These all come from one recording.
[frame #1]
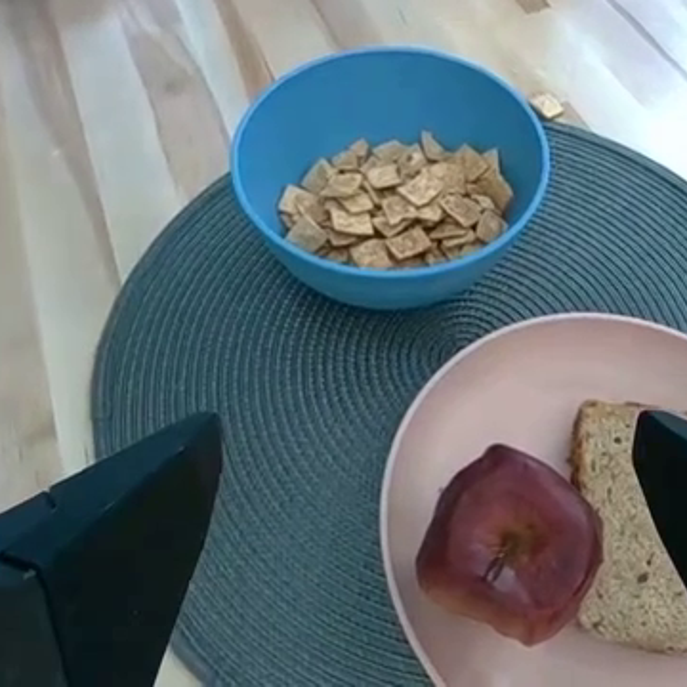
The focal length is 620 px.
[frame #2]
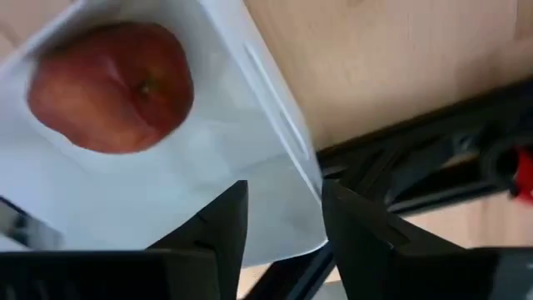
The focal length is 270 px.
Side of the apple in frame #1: right.
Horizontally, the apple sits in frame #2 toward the left.
